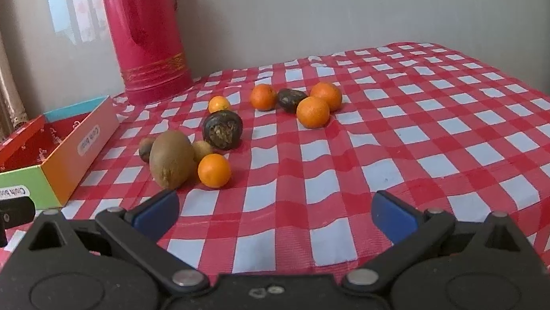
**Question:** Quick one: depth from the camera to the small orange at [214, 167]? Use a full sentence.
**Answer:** From where the picture was taken, the small orange at [214, 167] is about 10.5in away.

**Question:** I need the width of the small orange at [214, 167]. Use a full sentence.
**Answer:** The small orange at [214, 167] has a width of 1.2in.

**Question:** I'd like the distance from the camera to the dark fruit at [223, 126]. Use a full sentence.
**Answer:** The distance from the camera to the dark fruit at [223, 126] comes out to 13.0in.

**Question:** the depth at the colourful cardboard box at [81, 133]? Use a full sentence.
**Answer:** Relative to the camera, the colourful cardboard box at [81, 133] sits at a depth of 13.6in.

